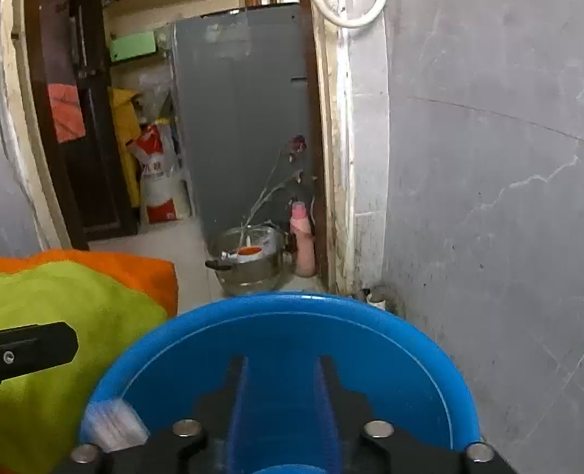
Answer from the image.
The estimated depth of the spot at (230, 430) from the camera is 7cm.
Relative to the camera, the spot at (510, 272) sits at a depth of 45cm.
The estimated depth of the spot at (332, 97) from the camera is 71cm.
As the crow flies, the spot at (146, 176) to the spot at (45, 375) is 148cm.
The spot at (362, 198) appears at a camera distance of 82cm.
